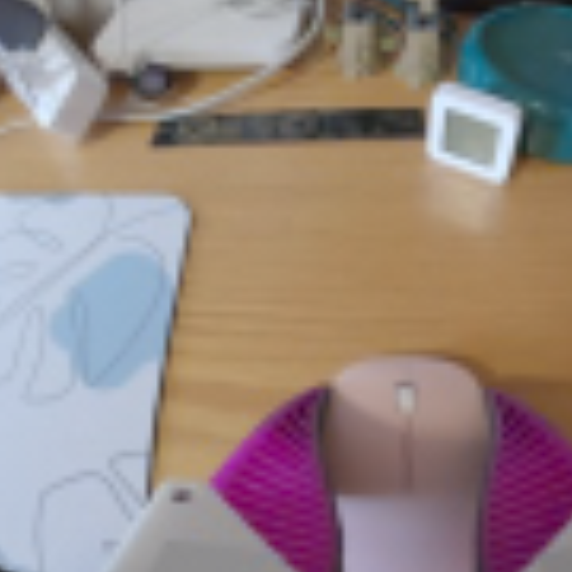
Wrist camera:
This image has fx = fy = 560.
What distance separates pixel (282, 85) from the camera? approx. 32.8 centimetres
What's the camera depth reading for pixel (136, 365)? approx. 23.5 centimetres
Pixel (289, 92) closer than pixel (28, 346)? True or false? false
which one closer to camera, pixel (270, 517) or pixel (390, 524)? pixel (270, 517)
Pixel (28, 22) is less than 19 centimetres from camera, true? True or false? false
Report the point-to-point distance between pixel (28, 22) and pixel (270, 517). approx. 34.3 centimetres
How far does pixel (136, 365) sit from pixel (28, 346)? approx. 6.1 centimetres
